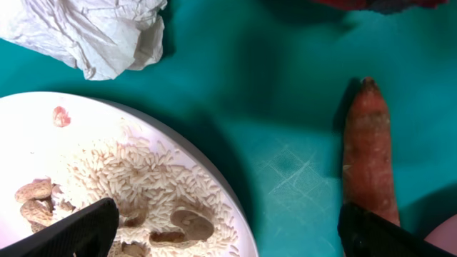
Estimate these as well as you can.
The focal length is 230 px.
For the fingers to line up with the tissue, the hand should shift 1.6 in to the left.
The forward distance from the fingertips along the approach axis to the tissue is 0.4 in.
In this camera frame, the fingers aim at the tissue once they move up.
